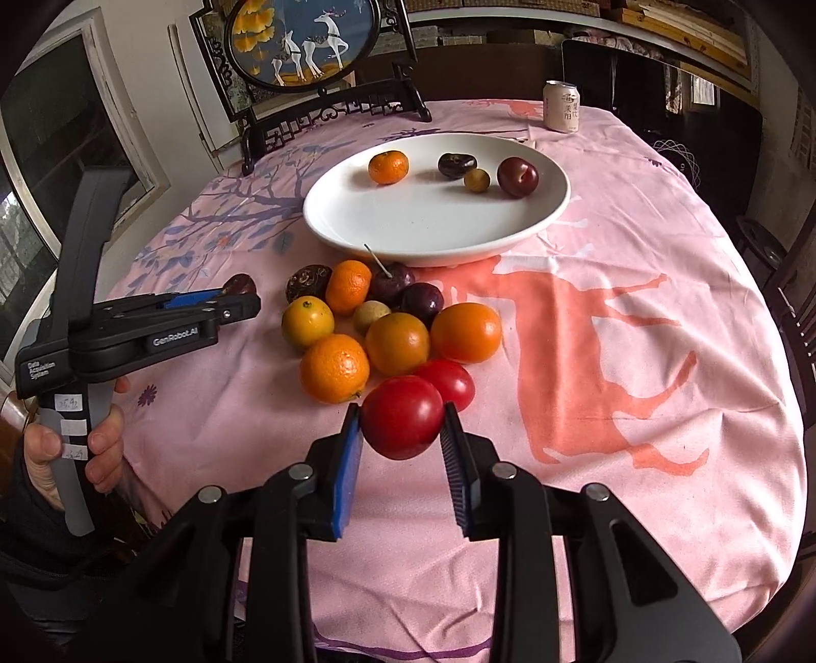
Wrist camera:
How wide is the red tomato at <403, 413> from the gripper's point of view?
3.1 cm.
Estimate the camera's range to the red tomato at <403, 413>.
10.3 cm.
